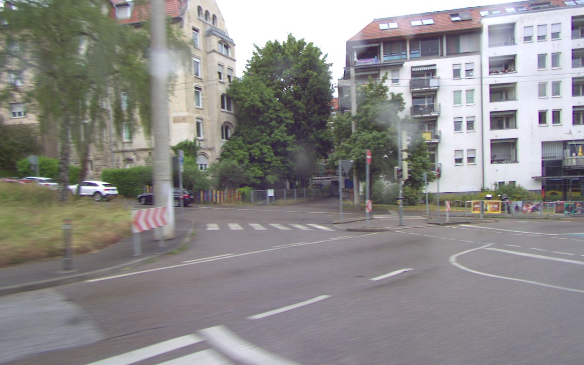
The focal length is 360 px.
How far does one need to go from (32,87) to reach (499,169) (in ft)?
134

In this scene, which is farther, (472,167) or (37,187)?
(472,167)

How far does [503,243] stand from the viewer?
10.9 meters

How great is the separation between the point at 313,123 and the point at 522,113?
72.2 feet

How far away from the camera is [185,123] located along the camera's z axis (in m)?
37.8

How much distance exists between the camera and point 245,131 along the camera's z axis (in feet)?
140

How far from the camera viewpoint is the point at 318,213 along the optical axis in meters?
23.5

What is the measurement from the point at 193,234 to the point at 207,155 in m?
30.5

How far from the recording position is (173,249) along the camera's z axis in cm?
825

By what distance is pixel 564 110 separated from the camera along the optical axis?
3839cm

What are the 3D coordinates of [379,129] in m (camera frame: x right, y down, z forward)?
(7.84, -4.59, 33.45)

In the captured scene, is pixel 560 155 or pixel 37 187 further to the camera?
pixel 560 155

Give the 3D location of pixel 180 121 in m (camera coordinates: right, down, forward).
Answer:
(-11.75, -6.16, 37.83)

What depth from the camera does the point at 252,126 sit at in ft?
140

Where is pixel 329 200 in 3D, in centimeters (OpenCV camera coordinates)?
(414, 196, 4058)

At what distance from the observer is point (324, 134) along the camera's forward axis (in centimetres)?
4469

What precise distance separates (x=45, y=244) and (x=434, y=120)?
40247 mm

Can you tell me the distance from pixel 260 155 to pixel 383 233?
29762 mm

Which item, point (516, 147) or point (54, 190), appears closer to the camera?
point (54, 190)

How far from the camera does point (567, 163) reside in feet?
125

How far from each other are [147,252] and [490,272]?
6.88 m

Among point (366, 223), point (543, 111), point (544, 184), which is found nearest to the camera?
point (366, 223)

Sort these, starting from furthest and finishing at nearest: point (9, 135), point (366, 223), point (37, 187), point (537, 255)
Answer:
point (9, 135), point (37, 187), point (366, 223), point (537, 255)
